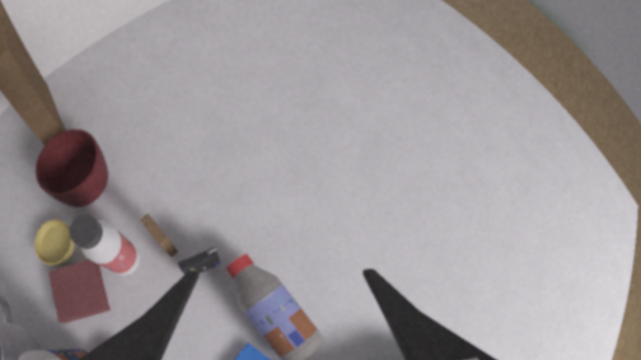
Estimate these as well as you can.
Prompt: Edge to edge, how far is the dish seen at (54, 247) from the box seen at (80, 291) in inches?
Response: approx. 0.3 in

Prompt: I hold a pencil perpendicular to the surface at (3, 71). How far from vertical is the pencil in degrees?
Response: approx. 90°

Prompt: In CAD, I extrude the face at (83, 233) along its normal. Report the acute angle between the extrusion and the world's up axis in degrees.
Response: approx. 0°

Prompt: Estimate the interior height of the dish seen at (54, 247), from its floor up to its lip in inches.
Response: approx. 0.5 in

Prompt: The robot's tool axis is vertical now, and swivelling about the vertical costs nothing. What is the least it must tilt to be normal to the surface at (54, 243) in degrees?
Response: approx. 0°

